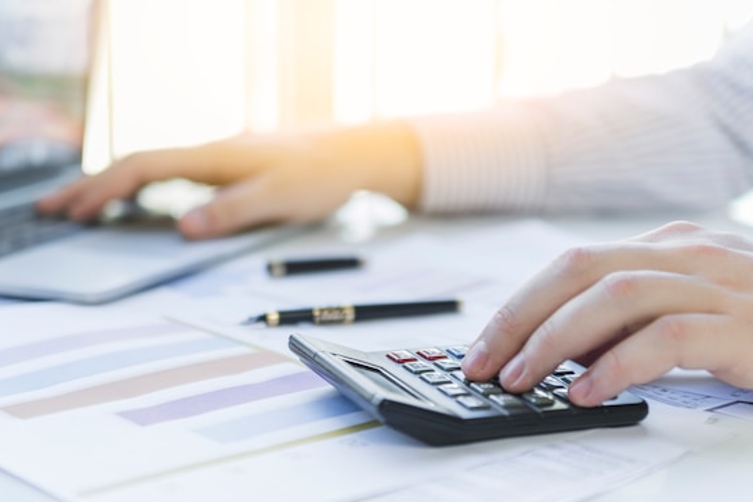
Work out how long the black pen located at <357, 313> is.
I make the black pen located at <357, 313> about 10.2 cm.
How big is the black calculator located at <452, 397> along its longest side?
It measures roughly 13.4 cm.
Say the depth of the black pen located at <357, 313>.
Estimated at 76.5 cm.
